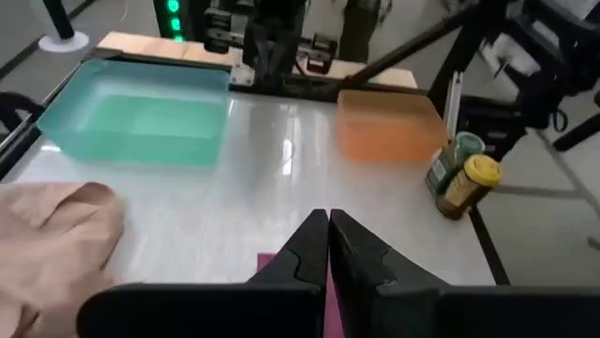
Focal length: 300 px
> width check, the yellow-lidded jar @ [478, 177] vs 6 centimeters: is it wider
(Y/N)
N
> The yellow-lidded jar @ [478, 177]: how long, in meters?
About 0.112 meters
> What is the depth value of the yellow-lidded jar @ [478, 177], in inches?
About 16.4 inches
